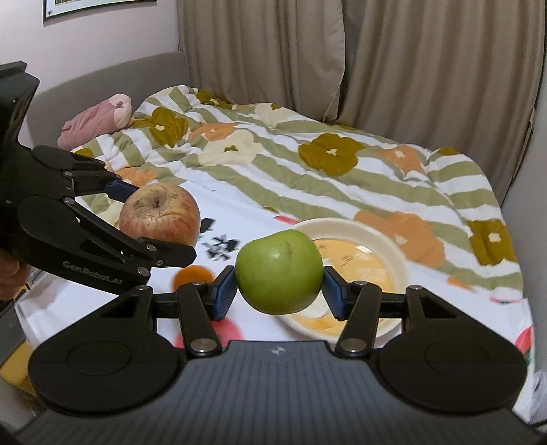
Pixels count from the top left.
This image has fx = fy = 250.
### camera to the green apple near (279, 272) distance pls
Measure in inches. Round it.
approx. 5 inches

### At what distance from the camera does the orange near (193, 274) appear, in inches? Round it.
approx. 11 inches

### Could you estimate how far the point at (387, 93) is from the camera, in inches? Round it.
approx. 43 inches

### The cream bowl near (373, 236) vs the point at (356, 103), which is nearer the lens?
the cream bowl near (373, 236)

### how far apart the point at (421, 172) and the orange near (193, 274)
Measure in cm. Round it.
approx. 100 centimeters

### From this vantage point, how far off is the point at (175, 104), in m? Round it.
approx. 1.21 meters

